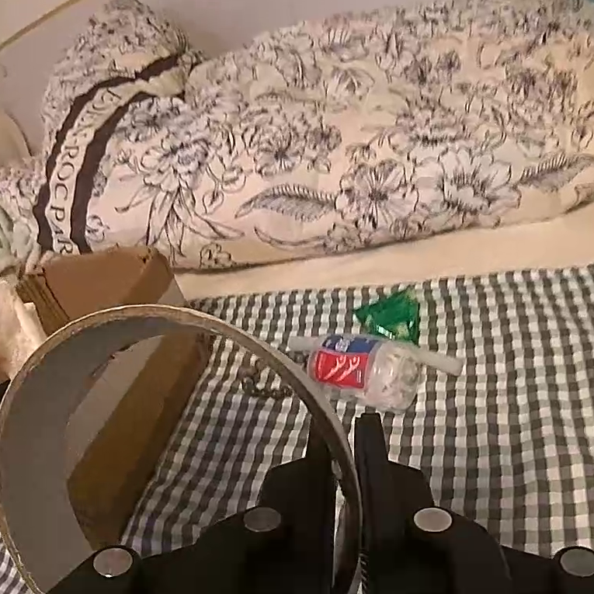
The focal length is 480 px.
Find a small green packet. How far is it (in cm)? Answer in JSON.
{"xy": [393, 317], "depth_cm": 47.5}
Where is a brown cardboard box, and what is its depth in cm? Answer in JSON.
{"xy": [121, 426], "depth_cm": 37.4}
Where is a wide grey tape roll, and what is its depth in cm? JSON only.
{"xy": [14, 454], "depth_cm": 10.2}
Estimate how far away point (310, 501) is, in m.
0.09
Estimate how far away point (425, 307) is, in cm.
51.1
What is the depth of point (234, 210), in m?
0.62
